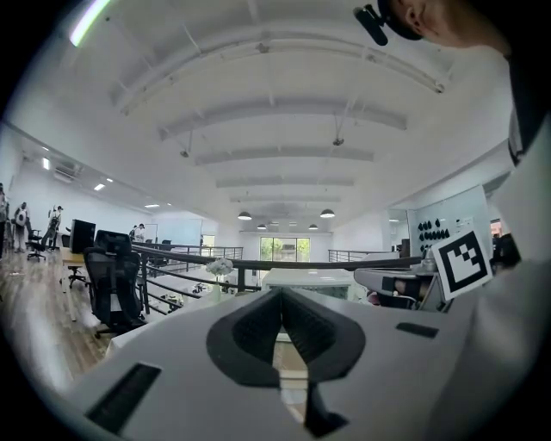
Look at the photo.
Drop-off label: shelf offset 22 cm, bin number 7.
(1) Depth reading at the spot located at (313, 279)?
Solution: roughly 0.46 m
(2) Identify whichever of the spot at (322, 186) and the spot at (381, 218) lies farther from the camera.
Solution: the spot at (322, 186)
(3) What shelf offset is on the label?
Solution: The shelf offset on the label is 22 cm.
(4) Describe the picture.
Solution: A fisheye view over a gripper's dark fingers shows a large white room with a black office chair, a dark railing, hanging lamps and a black-and-white square marker on the right.
(5) Which is closer: the spot at (375, 149), the spot at (184, 158)?
Solution: the spot at (375, 149)
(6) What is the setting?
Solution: It is a bright, open indoor workspace with a white ceiling and an office chair beside a railing.
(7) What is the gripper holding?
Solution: Nothing that can be seen
(8) Distance of the spot at (266, 132) from the lens?
Solution: roughly 2.67 m
